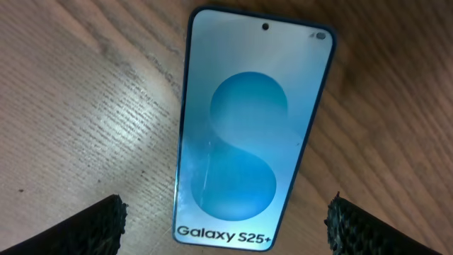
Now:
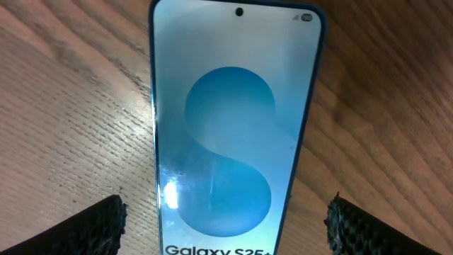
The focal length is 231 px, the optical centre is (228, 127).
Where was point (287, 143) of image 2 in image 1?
[294, 140]
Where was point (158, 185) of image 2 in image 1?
[178, 171]
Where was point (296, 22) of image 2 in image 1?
[311, 39]
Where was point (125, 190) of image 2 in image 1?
[146, 174]
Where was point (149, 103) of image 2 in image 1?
[178, 98]
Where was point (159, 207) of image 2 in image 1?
[176, 190]
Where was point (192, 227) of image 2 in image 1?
[203, 210]
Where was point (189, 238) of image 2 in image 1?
[200, 220]
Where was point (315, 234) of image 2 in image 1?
[310, 224]
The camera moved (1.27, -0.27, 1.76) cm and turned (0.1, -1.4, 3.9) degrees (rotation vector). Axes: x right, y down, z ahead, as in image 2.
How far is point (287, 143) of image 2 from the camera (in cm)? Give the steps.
Same point in image 1: (294, 140)
Lens distortion: small
With the camera's turn undone = (294, 140) rotated by (-0.1, 1.4, -3.9) degrees = (301, 136)
Shift in x = 301 - 287 = 14 px
Pixels from centre = 301 - 228 = 73 px
Depth = (focal length * move right - pixels from centre * move ahead) / shift = (231 * 1.27 - 73 * 1.76) / 14 = (293.37 - 128.48) / 14 = 164.89 / 14 = 11.8 cm
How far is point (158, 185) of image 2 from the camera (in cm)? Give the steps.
Same point in image 1: (178, 171)
Lens distortion: small
With the camera's turn undone = (178, 171) rotated by (-0.1, 1.4, -3.9) degrees = (187, 174)
Shift in x = 187 - 158 = 29 px
Pixels from centre = 187 - 228 = -41 px
Depth = (focal length * move right - pixels from centre * move ahead) / shift = (231 * 1.27 - (-41) * 1.76) / 29 = (293.37 - (-72.16)) / 29 = 365.53 / 29 = 12.6 cm
